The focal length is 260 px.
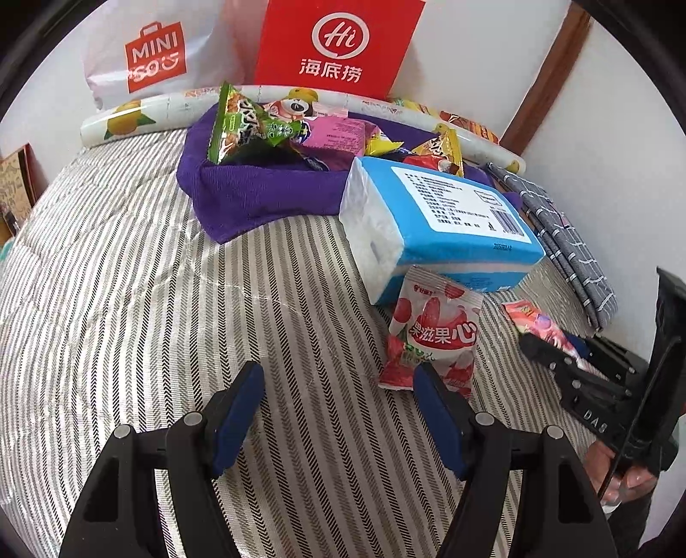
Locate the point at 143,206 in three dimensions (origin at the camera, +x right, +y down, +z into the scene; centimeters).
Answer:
(-16.4, -7.7, 16.8)

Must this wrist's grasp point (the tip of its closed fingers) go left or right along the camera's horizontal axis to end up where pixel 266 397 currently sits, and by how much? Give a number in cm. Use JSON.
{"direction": "left", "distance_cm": 3.4}

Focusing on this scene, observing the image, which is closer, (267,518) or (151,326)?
(267,518)

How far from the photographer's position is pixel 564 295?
25.3 cm

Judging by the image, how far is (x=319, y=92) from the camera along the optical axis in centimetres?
28.1

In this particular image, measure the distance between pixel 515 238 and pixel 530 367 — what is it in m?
0.105

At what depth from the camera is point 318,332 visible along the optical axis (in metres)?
0.144

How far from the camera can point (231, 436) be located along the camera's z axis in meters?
0.073

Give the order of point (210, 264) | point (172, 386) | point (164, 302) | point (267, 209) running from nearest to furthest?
1. point (172, 386)
2. point (164, 302)
3. point (210, 264)
4. point (267, 209)

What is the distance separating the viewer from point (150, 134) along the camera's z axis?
24.1cm

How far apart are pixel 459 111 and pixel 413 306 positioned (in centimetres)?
63.8

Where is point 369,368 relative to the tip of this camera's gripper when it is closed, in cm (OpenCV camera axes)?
(1.7, 0.3, 0.7)

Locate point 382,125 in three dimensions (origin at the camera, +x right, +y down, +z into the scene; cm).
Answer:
(6.6, -25.7, 32.7)

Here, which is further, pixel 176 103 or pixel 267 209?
pixel 176 103

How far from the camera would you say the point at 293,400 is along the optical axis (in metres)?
0.119

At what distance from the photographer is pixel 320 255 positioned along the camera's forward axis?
0.179 meters

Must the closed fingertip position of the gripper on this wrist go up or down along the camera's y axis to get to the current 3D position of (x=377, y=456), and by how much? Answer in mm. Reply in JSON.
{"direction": "down", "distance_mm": 43}

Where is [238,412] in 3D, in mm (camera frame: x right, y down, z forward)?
(-35, 40, 83)

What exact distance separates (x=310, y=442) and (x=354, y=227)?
135 mm

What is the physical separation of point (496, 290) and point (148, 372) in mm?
259

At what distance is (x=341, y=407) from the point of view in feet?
0.401

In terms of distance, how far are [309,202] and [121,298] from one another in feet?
0.481

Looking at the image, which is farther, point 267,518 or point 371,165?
point 371,165

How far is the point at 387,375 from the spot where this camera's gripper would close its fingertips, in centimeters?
2.6

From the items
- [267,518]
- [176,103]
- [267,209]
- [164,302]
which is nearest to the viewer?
[267,518]

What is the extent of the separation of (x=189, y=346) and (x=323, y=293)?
8.4 centimetres

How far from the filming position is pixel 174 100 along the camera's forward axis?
215 millimetres
